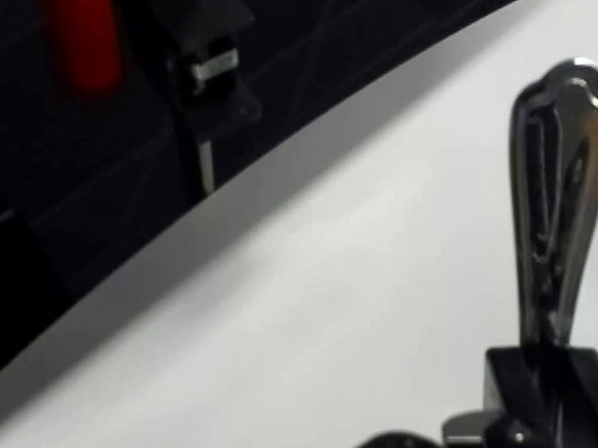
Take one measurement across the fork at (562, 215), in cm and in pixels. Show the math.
True size ≈ 5.9 cm
Edges: (558, 345), (569, 60)
Size in the image = √((569 - 558)² + (345 - 60)²) = 285 px
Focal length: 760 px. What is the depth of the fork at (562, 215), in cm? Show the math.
Depth = focal length · true size / size in the image = 760 · 5.9 / 285 = 15.7 cm
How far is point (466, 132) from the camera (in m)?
0.33
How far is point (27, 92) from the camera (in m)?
1.18
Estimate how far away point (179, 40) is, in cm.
19.8
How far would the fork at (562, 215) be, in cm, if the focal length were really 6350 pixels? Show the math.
Depth = focal length · true size / size in the image = 6350 · 5.9 / 285 = 131.5 cm
